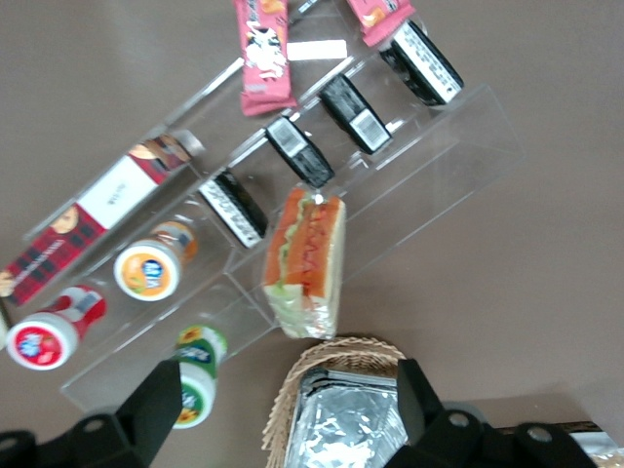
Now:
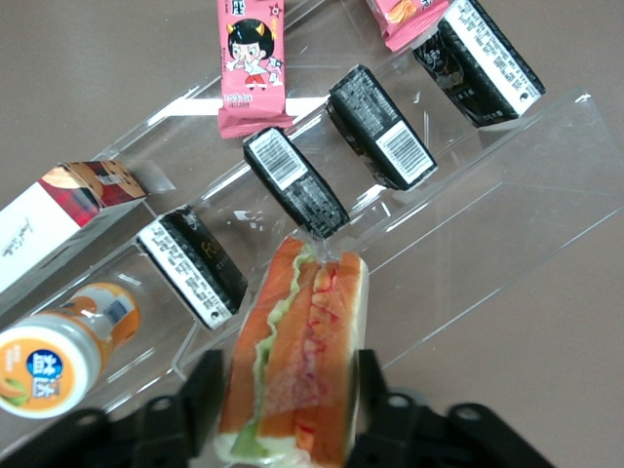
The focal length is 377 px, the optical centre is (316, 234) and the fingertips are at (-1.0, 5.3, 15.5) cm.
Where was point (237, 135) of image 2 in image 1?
[255, 113]
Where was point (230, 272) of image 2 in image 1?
[257, 212]
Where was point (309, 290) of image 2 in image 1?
[308, 219]
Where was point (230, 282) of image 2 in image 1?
[258, 218]
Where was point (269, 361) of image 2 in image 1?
[287, 255]
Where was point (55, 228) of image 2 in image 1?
[140, 186]
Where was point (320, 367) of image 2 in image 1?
[314, 257]
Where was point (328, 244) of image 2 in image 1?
[320, 191]
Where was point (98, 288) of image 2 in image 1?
[169, 225]
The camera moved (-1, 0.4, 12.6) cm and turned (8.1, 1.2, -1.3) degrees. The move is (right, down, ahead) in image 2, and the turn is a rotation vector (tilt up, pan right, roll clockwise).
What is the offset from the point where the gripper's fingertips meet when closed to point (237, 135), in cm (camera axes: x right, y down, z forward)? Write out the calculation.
Same point in image 1: (255, 113)
Lens distortion: small
Corrected for the turn = (255, 113) rotated by (-8.1, -1.2, 1.3) degrees = (251, 168)
Parallax in y = 168 - 135 = 33 px
Pixels from centre = 168 - 234 = -66 px
Depth = (focal length * move down - pixels from centre * move ahead) / parallax = (377 * 0.4 - (-66) * 12.6) / 33 = (150.8 - (-831.6)) / 33 = 982.4 / 33 = 29.8 cm
Right of the camera = (x - centre x) * depth / focal length = (237 - 316) * 29.8 / 377 = -6.2 cm
Down from the camera = (y - centre y) * depth / focal length = (135 - 234) * 29.8 / 377 = -7.8 cm
From the fingertips = (right, down, depth) - fingertips = (-6.2, -7.8, 29.8) - (-1.0, 5.3, 15.5) = (-5.2, -13.1, 14.3) cm
Between the fingers? no
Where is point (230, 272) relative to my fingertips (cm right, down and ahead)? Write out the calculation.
Same point in image 1: (257, 212)
Lens distortion: small
Corrected for the turn = (257, 212) rotated by (-8.1, -1.2, 1.3) degrees = (249, 264)
Parallax in x = 249 - 230 = 19 px
Pixels from centre = 249 - 316 = -67 px
Depth = (focal length * move right - pixels from centre * move ahead) / parallax = (377 * (-1) - (-67) * 12.6) / 19 = (-377 - (-844.2)) / 19 = 467.2 / 19 = 24.6 cm
Right of the camera = (x - centre x) * depth / focal length = (230 - 316) * 24.6 / 377 = -5.6 cm
Down from the camera = (y - centre y) * depth / focal length = (272 - 234) * 24.6 / 377 = 2.5 cm
From the fingertips = (right, down, depth) - fingertips = (-5.6, 2.5, 24.6) - (-1.0, 5.3, 15.5) = (-4.6, -2.8, 9.1) cm
Between the fingers? no
